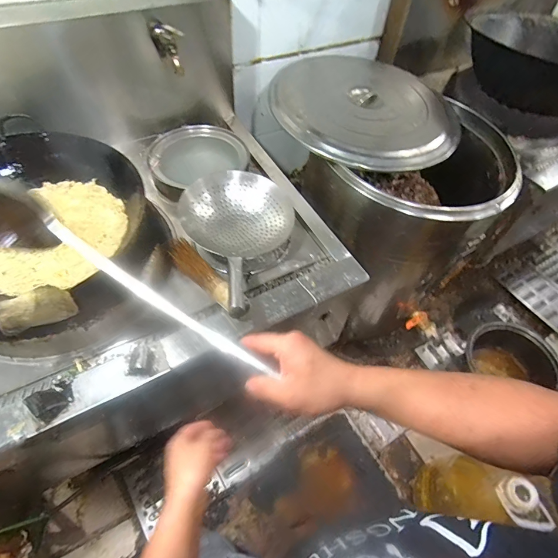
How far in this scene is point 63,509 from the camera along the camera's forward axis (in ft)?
4.074

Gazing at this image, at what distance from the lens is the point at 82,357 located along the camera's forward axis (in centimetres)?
77.6

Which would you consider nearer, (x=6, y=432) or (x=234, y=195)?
(x=6, y=432)

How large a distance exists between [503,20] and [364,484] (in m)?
1.881

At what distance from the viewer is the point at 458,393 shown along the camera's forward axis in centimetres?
35.4

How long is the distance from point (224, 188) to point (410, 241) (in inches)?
21.88

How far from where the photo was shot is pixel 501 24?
4.511 feet

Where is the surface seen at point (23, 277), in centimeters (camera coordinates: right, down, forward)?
(-57.7, -0.3, 79.9)

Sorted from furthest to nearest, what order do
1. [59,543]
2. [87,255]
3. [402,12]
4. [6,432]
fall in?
1. [402,12]
2. [59,543]
3. [6,432]
4. [87,255]

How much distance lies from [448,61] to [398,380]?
182.6 cm

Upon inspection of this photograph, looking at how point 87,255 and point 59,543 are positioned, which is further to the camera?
point 59,543

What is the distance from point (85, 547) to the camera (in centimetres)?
119.4

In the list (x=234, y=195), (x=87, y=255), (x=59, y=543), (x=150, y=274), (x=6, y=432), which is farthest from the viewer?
(x=59, y=543)

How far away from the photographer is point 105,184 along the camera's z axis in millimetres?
915

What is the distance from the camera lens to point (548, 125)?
1.308 meters

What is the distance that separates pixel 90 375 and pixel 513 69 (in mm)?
1548

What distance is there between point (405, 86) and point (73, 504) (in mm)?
1886

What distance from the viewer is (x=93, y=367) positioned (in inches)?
29.39

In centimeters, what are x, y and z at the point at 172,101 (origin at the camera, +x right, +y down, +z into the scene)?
(-37.6, -63.1, 125.5)

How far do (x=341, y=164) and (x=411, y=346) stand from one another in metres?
1.050

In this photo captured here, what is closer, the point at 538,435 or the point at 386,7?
the point at 538,435

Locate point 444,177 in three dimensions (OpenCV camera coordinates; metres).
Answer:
(0.703, -0.431, 1.502)

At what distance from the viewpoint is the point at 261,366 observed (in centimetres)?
39.1
